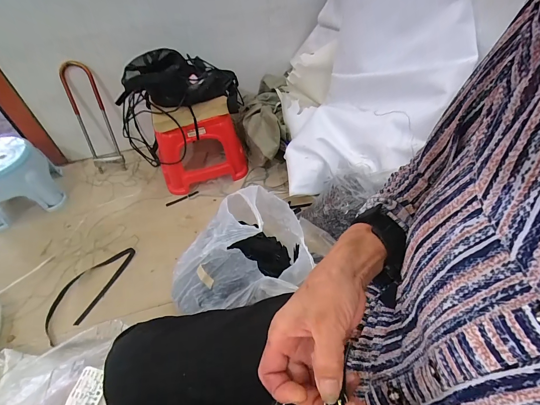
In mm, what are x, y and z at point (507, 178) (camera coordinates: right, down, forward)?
(133, -13, 162)

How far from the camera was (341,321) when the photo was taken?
210 mm

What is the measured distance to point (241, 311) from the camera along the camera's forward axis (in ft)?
1.211

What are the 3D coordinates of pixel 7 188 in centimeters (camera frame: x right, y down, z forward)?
(-87.1, -4.5, 95.8)

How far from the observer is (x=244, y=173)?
1.150 m

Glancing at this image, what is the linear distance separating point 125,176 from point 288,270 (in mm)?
862

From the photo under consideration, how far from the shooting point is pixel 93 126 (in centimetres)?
113.9

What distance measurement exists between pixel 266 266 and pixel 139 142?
794 millimetres

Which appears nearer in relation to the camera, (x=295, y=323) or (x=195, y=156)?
(x=295, y=323)

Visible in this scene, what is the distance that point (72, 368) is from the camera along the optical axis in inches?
21.53

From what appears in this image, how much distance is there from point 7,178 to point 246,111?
83.2cm

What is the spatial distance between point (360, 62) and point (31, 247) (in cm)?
124.7

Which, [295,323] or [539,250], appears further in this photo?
[295,323]

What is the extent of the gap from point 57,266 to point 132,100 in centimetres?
60.3

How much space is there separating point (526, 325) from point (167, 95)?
0.979m

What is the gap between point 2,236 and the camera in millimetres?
1006

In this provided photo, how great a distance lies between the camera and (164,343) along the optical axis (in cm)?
33.5

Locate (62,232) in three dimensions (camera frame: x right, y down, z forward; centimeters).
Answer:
(-72.0, 10.5, 100.0)

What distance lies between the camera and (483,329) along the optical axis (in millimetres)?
163

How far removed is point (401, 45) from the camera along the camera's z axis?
2.777ft

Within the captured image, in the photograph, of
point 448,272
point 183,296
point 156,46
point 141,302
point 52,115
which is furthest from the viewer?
point 156,46

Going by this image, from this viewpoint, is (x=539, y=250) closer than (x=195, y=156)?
Yes

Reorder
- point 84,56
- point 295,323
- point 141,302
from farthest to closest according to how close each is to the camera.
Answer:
1. point 84,56
2. point 141,302
3. point 295,323
